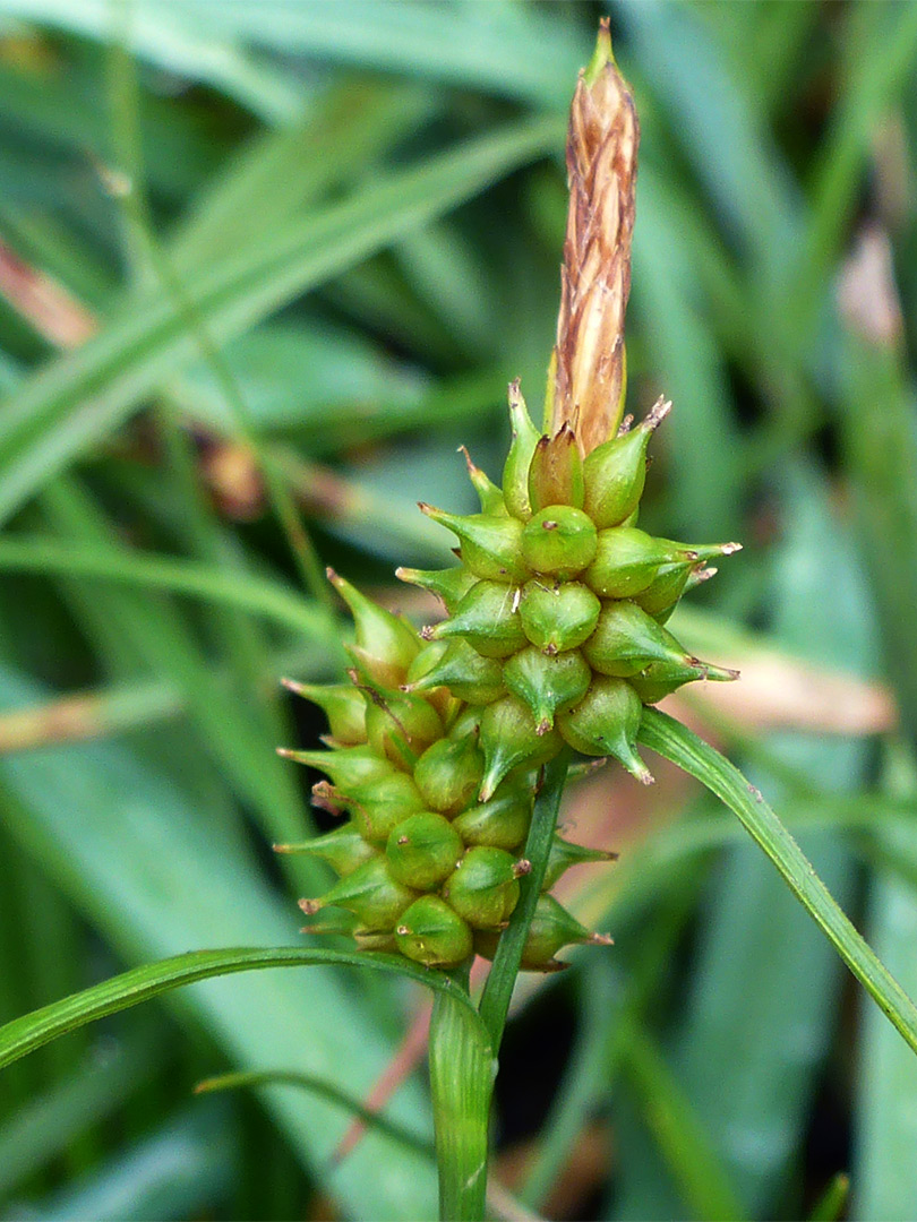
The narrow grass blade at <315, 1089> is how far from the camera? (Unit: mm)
54 mm.
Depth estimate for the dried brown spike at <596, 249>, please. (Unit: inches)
1.7 in.
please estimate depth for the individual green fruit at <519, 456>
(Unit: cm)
4.2 cm.
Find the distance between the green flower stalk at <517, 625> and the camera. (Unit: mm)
41 mm.
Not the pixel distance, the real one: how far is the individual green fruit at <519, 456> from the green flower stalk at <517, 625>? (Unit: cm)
0.4 cm.
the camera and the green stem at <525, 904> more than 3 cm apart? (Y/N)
Y.
